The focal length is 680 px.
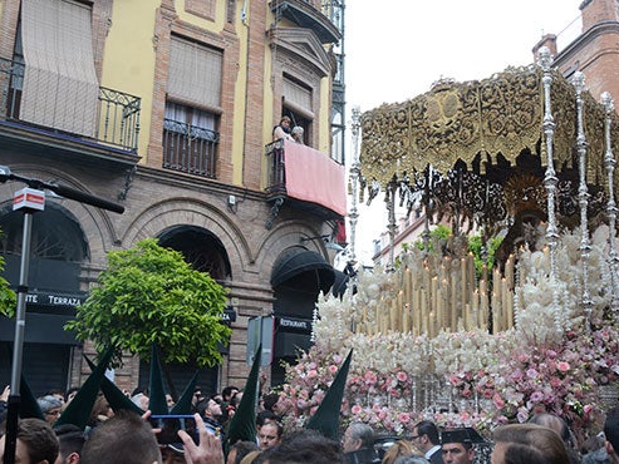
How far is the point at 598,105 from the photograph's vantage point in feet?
29.8

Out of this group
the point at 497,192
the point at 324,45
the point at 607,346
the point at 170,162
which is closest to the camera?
the point at 607,346

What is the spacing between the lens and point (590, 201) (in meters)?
10.4

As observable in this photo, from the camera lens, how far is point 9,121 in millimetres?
13558

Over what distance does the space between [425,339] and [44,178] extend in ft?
31.0

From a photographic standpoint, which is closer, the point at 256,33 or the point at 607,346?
the point at 607,346

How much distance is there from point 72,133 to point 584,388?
11.3 metres

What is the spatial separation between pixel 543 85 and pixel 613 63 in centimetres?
1714

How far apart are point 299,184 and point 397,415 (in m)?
10.3

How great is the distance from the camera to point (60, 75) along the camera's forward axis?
563 inches

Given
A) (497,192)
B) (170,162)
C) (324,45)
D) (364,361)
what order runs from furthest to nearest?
1. (324,45)
2. (170,162)
3. (497,192)
4. (364,361)

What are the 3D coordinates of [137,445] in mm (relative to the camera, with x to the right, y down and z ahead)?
(-630, 785, 2533)

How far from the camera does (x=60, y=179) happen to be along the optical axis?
46.8 feet

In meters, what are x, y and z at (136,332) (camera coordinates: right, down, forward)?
(-2.85, 1.66, 11.37)

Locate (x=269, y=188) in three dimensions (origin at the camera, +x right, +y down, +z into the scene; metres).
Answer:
(-1.01, -1.09, 17.27)

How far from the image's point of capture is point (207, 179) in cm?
1643

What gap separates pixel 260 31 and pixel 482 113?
1098 cm

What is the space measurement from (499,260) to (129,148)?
843cm

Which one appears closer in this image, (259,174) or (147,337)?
(147,337)

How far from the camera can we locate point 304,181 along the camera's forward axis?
57.8 ft

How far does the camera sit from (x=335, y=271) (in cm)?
1866

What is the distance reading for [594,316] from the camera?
7545mm

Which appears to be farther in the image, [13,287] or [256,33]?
[256,33]
